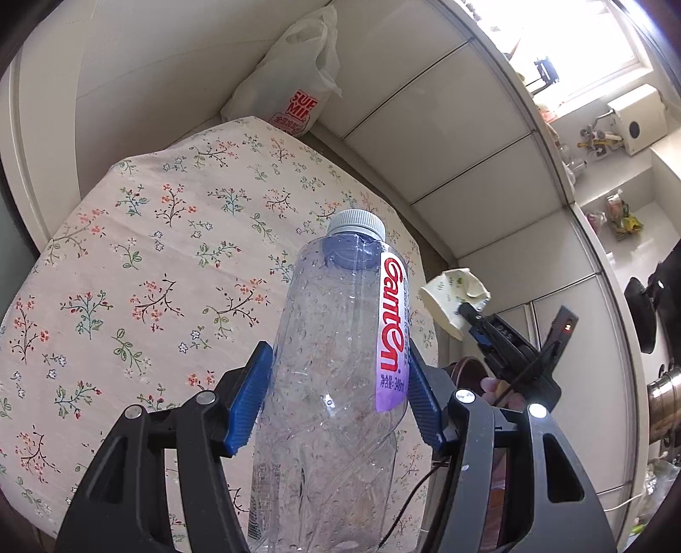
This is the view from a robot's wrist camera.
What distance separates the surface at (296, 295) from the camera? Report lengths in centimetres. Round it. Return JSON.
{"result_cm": 12}
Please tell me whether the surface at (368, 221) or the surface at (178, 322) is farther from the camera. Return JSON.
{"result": "surface at (178, 322)"}
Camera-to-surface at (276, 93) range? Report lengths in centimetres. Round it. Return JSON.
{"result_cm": 59}
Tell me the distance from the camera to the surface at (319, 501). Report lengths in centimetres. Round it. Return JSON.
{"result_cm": 7}
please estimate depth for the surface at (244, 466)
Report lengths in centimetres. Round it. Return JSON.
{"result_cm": 20}
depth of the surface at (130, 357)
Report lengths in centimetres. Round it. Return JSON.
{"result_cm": 17}
